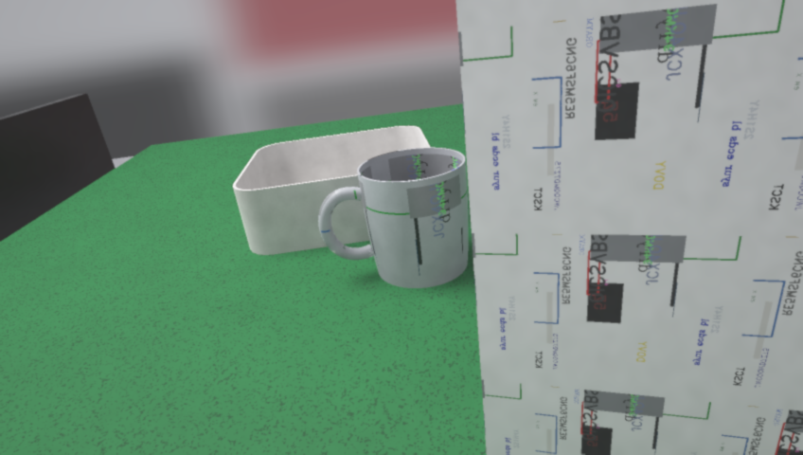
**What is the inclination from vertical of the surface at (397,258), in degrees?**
4

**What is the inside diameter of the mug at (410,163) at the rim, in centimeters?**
8

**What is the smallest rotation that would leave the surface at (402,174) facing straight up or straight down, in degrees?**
89

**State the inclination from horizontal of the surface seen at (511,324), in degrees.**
90

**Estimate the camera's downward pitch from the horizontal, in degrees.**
24

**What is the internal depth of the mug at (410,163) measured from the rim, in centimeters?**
9

